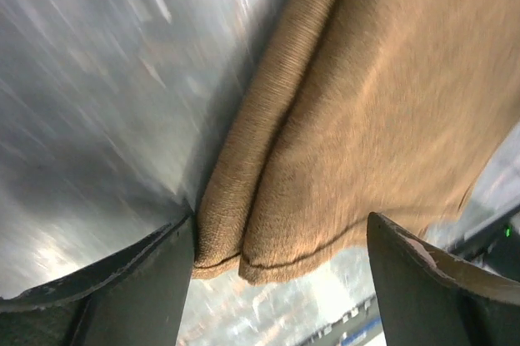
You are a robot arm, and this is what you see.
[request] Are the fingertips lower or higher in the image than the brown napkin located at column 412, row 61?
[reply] lower
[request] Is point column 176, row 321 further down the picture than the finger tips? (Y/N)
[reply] Y
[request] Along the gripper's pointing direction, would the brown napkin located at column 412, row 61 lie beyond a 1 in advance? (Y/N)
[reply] Y
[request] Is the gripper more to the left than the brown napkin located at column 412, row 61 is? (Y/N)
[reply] Y
